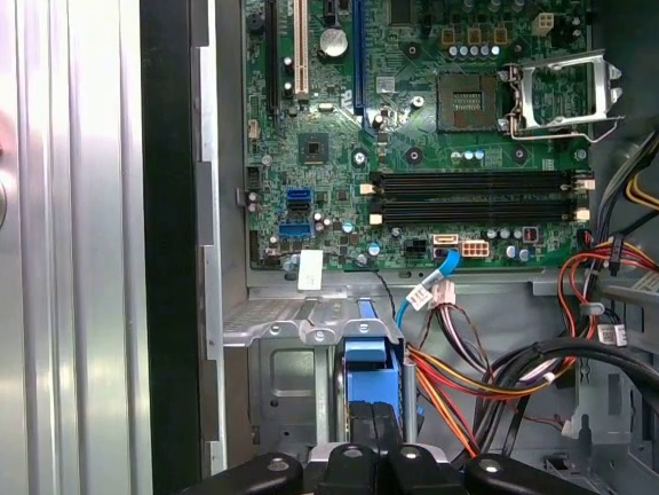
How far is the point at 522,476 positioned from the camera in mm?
102

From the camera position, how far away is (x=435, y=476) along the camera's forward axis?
0.336 feet

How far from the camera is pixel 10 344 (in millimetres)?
354

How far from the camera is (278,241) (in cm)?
32.4

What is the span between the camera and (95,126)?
13.72 inches

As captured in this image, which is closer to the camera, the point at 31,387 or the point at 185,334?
the point at 185,334

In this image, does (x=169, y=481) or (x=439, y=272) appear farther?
(x=439, y=272)

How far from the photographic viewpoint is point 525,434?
336mm

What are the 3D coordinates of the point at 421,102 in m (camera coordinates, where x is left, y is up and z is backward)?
(-0.065, 0.103, -0.319)

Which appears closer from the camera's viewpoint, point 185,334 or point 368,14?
point 185,334

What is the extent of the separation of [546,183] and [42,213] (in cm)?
37.6

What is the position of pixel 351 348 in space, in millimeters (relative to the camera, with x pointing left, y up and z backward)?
(-9, -40, -179)

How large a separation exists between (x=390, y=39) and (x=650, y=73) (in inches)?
6.54

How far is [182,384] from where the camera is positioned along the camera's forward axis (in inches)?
6.74

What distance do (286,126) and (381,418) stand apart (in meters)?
0.235

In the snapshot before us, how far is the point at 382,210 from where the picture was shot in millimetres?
318

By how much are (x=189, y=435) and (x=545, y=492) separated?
0.126m
